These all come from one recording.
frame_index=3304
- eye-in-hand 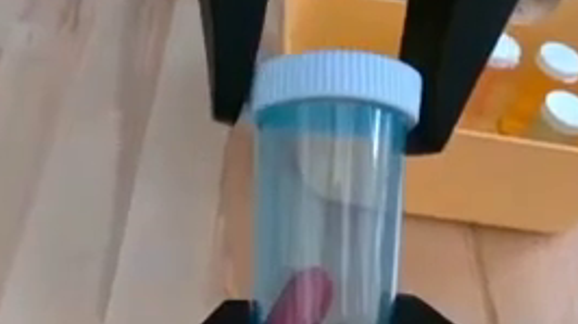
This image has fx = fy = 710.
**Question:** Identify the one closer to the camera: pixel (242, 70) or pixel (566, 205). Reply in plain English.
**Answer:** Looks like pixel (242, 70).

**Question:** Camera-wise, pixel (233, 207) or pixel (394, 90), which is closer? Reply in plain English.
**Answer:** The nearer one is pixel (394, 90).

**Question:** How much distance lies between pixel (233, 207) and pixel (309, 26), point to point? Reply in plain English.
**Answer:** About 12.1 cm, straight-line.

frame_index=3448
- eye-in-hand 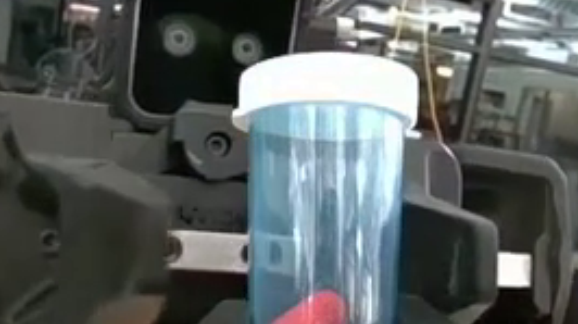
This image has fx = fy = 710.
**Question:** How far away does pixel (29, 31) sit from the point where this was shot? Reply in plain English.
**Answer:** The depth is 449.7 cm.

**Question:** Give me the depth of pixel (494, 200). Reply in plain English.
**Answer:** Depth: 19.0 cm.

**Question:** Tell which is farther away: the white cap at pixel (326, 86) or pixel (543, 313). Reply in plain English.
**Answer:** The farther one is pixel (543, 313).

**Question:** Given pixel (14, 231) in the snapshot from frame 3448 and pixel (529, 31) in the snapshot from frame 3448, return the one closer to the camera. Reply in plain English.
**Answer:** That would be pixel (14, 231) in the snapshot from frame 3448.

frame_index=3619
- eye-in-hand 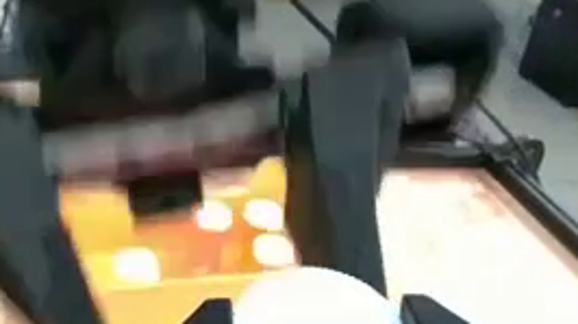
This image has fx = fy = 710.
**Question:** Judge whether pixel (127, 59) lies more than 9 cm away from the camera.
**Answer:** Yep.

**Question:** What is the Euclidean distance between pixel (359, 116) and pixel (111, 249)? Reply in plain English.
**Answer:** It's about 36.8 cm.

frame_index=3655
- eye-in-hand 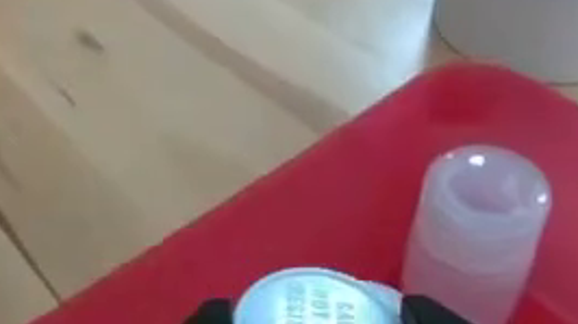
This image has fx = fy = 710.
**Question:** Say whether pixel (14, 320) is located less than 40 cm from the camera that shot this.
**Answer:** Yep.

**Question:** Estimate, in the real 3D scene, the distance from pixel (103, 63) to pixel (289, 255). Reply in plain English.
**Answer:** About 17.3 cm.

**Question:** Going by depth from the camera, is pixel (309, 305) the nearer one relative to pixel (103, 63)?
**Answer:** Yep.

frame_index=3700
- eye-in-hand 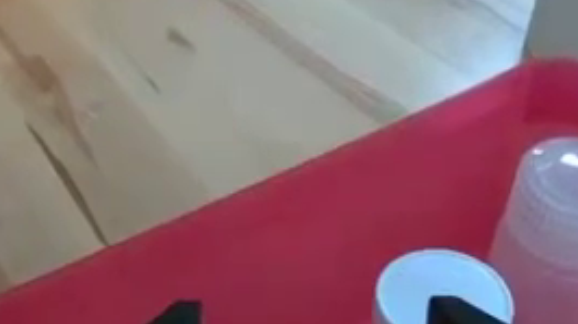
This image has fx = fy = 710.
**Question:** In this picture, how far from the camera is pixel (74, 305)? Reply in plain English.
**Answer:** Pixel (74, 305) sits about 13.7 cm away.

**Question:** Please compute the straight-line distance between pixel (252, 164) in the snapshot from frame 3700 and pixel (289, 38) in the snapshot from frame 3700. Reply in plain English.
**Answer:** Just about 9.8 cm.

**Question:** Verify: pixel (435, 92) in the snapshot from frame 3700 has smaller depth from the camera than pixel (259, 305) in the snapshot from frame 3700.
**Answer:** Nope.

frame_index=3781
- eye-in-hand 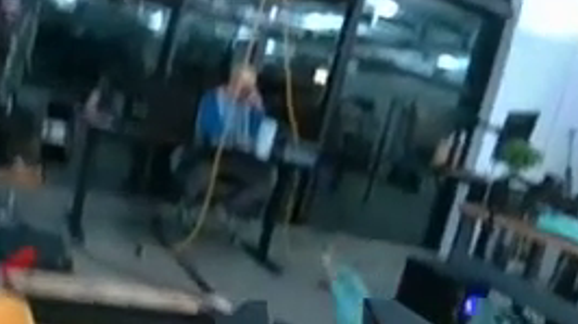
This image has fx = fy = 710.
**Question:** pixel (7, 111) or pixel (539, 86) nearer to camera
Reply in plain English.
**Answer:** Pixel (7, 111) is the nearer one.

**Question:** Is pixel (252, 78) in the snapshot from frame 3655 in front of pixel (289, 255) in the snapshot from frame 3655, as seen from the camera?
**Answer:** Nope.

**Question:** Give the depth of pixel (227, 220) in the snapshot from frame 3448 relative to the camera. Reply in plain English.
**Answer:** About 16.5 cm.

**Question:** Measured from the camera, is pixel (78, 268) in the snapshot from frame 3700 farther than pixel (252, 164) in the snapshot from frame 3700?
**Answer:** Nope.

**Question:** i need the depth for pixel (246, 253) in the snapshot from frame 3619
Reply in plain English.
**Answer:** Roughly 49.2 cm.

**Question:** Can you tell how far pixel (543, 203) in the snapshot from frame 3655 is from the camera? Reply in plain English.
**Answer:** Roughly 17.5 cm from the viewpoint.

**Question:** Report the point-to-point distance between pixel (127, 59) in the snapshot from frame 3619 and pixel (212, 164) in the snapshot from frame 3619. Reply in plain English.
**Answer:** roughly 3.6 cm

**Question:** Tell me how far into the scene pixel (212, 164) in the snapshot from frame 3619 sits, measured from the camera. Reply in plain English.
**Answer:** Depth: 19.1 cm.

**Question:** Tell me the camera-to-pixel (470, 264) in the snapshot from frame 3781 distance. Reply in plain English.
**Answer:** Looks like 392.6 cm.

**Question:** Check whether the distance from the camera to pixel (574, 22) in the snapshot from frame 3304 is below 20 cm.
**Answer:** Nope.

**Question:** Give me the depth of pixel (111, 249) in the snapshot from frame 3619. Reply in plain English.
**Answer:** 49.9 cm or so.

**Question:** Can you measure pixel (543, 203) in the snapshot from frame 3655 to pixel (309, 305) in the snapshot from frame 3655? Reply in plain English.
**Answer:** I get 9.4 cm.

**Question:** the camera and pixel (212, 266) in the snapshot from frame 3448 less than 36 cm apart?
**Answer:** Yep.

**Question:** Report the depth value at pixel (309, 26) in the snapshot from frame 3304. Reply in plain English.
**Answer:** 41.6 cm, roughly.

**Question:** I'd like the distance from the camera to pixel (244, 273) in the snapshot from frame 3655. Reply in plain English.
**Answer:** Approximately 17.9 cm.

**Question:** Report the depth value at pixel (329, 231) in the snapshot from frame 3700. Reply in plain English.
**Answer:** About 17.4 cm from the camera.

